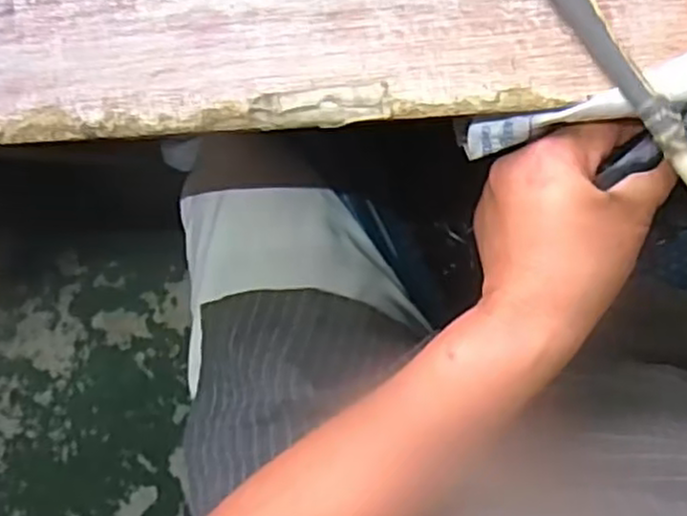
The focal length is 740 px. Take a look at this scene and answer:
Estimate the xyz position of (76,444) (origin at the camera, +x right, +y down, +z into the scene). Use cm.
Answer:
(-36.5, 25.6, 112.2)

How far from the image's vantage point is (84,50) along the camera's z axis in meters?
0.312

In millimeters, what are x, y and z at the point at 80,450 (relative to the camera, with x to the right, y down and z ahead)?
(-359, 263, 1120)

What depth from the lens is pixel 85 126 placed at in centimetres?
31.6

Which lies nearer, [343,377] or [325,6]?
[325,6]

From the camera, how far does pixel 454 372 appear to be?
11.51 inches

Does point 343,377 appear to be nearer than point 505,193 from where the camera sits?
No

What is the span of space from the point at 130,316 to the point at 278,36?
2.804 feet

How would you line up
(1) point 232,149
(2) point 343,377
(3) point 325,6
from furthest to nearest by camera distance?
(1) point 232,149 > (2) point 343,377 > (3) point 325,6

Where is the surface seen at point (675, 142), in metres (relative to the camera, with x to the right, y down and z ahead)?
(0.128, -0.045, 0.268)

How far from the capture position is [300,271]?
0.506 metres

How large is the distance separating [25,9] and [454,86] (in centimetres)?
18.0

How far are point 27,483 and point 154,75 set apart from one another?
0.984 m

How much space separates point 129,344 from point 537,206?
89.8 centimetres

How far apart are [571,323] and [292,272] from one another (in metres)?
0.250

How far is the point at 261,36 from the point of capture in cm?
30.2

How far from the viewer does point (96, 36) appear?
0.312 meters

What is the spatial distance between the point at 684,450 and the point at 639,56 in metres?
0.178

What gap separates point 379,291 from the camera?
52.6 cm

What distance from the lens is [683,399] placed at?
0.365m

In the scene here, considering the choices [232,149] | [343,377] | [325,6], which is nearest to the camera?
[325,6]

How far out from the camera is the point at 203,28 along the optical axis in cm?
30.5
